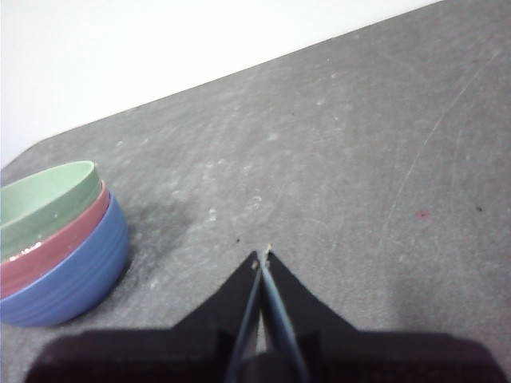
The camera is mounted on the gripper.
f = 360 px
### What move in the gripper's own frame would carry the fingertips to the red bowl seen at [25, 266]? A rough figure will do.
Left by 0.17 m, down by 0.08 m, forward by 0.11 m

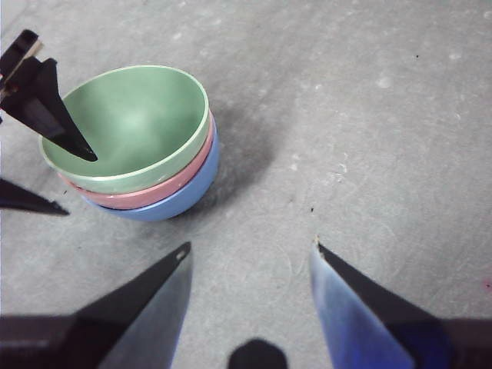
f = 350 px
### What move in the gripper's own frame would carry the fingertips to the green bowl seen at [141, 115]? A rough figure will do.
Left by 0.12 m, up by 0.00 m, forward by 0.27 m

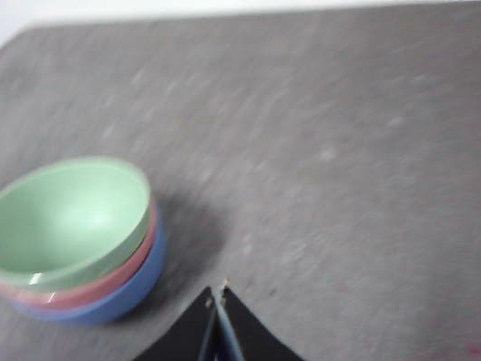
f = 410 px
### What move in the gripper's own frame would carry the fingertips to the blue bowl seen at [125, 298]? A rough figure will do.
Left by 0.08 m, down by 0.11 m, forward by 0.18 m

